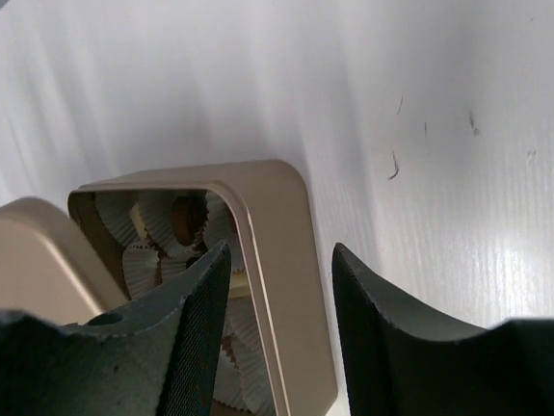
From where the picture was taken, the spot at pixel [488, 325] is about 18 cm away.
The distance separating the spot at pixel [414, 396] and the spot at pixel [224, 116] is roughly 22 cm.
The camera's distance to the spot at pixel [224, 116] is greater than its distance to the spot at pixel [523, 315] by 8 cm.
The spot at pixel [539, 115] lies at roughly 15 cm from the camera.
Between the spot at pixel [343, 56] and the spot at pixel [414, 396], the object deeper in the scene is the spot at pixel [343, 56].
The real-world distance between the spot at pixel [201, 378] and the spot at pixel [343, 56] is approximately 16 cm.
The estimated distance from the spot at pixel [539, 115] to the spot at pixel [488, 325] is 10 cm.
